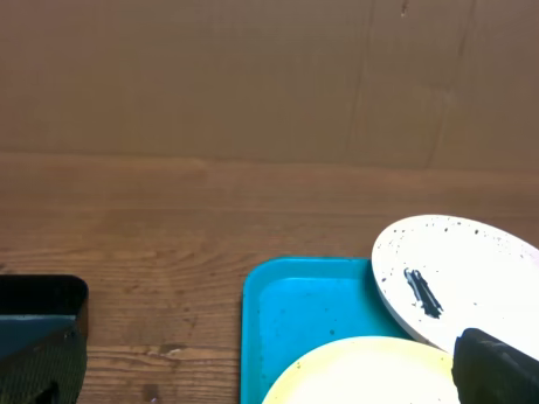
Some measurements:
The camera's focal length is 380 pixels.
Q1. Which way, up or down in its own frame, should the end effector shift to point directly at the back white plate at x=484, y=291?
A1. down

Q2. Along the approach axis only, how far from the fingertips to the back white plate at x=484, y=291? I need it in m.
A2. 0.212m

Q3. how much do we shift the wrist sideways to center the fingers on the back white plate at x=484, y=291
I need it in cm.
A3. right: 19.9cm

